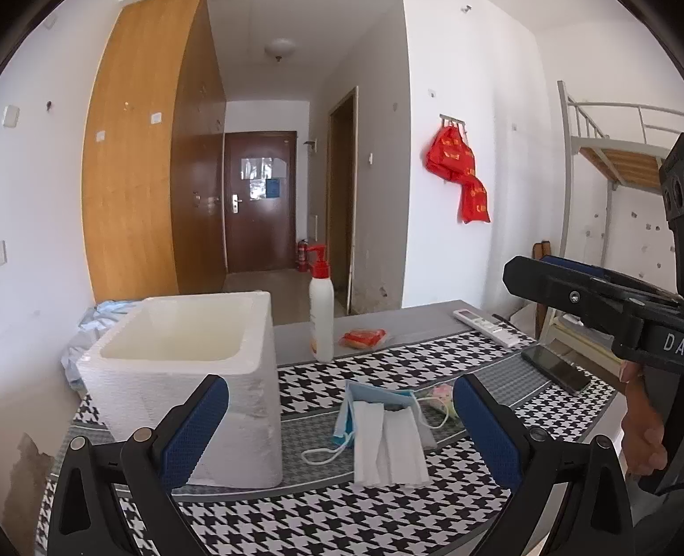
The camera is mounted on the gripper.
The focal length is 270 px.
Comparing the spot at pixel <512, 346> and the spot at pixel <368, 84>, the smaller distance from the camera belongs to the spot at pixel <512, 346>.
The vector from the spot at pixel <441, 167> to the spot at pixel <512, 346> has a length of 117.9 centimetres.
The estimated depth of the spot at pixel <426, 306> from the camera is 71.6 centimetres.
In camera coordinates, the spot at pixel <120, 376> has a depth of 15.0 centimetres.
